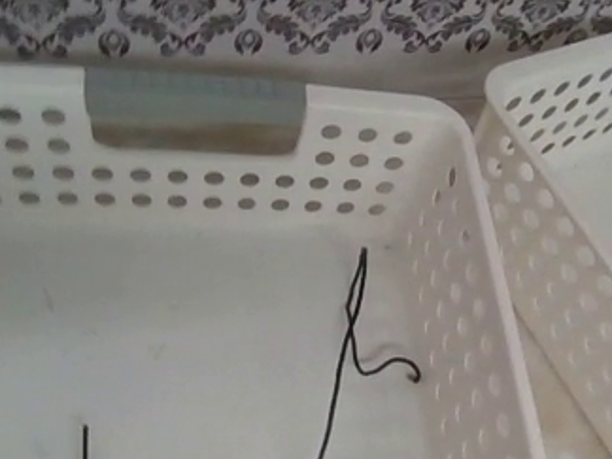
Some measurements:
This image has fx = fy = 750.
The surface at (384,127) to the grey handle located at (195,108), how far?
Answer:
2.9 inches
Is the grey handle located at (195,108) more than 24 inches from where the picture was taken? Return a boolean.
Answer:
False
how far the surface at (87,320) from the surface at (46,169)
Answer:
2.4 inches
Give the depth of the surface at (310,144) relative to the camera.
Answer:
12.0 inches
Is the separation between the surface at (565,231) and the camera under 15 inches? Return a boolean.
Answer:
True
What depth would a depth sensor at the camera report for the surface at (403,374)?
Answer:
12.5 inches
If I'm looking through this camera, how far away is the surface at (87,320)?
Answer:
12.2 inches
